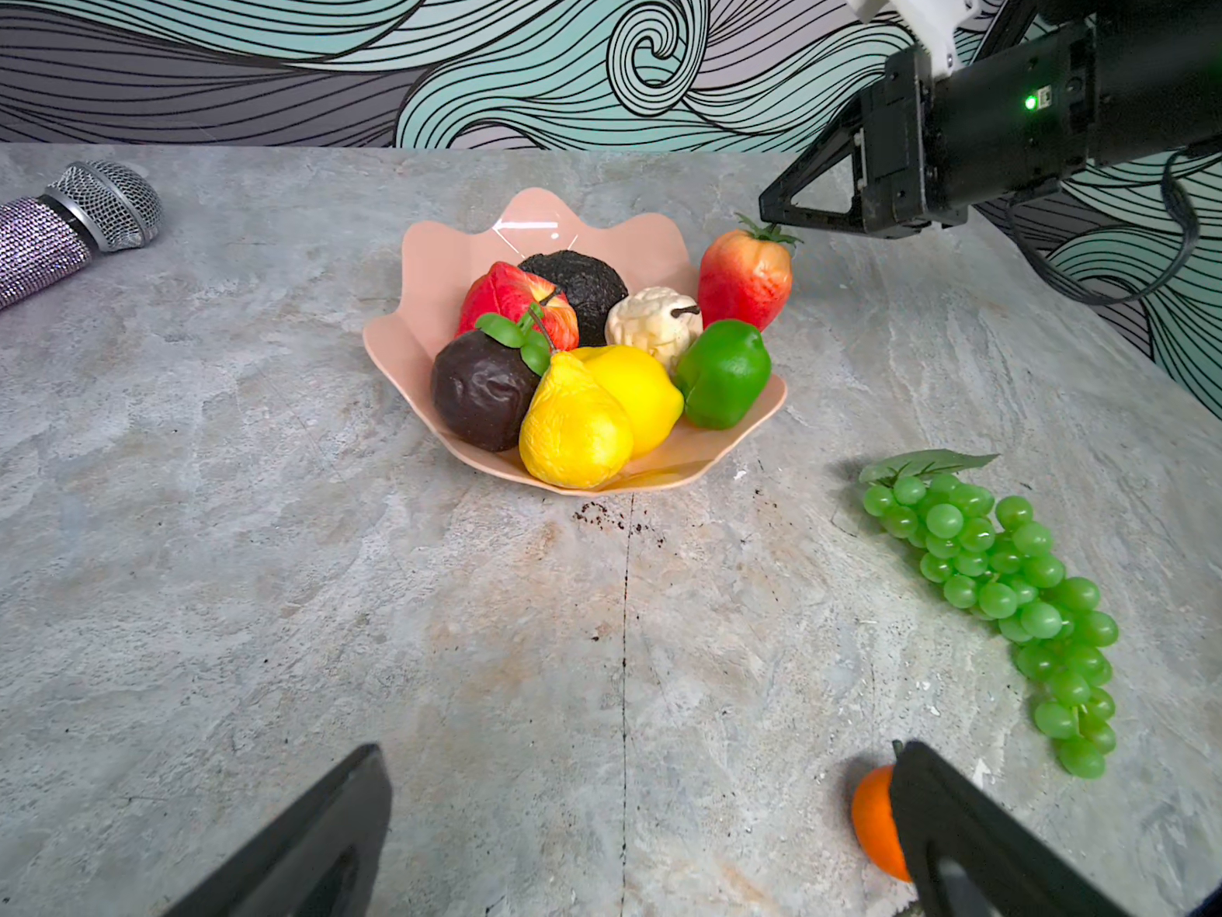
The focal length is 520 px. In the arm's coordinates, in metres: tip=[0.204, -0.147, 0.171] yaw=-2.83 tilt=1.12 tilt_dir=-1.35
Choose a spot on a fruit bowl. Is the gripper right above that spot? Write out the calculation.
Fruit bowl: at (446, 255)
Spot straight below the gripper: (562, 840)
Offset right in the image ≈ -0.103 m
Offset up in the image ≈ 0.296 m
Image right, in the arm's axes = (cos(yaw), sin(yaw)) = (cos(-2.83), sin(-2.83)) = (-0.952, -0.307)
Image up, in the arm's axes = (-sin(yaw), cos(yaw)) = (0.307, -0.952)
Move = offset right × image right + offset up × image up = -0.103 × (-0.952, -0.307) + 0.296 × (0.307, -0.952) = (0.189, -0.250) m
Goal = tip + move = (0.204, -0.147) + (0.189, -0.250) = (0.393, -0.397) m
Length of the move = √(0.189² + (-0.250)²) = 0.313 m
Lined up (within 0.02 m)? 0.313 ≥ 0.02, so no
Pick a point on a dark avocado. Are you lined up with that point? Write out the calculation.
Dark avocado: at (585, 278)
Spot straight below the gripper: (562, 840)
Offset right in the image ≈ -0.011 m (as if seen from straight overhead; perspective puts the point's pixel right of the landing spot)
Offset up in the image ≈ 0.284 m
Image right, in the arm's axes = (cos(yaw), sin(yaw)) = (cos(-2.83), sin(-2.83)) = (-0.952, -0.307)
Image up, in the arm's axes = (-sin(yaw), cos(yaw)) = (0.307, -0.952)
Move = offset right × image right + offset up × image up = -0.011 × (-0.952, -0.307) + 0.284 × (0.307, -0.952) = (0.098, -0.267) m
Goal = tip + move = (0.204, -0.147) + (0.098, -0.267) = (0.302, -0.414) m
Length of the move = √(0.098² + (-0.267)²) = 0.284 m
Lined up (within 0.02 m)? 0.284 ≥ 0.02, so no
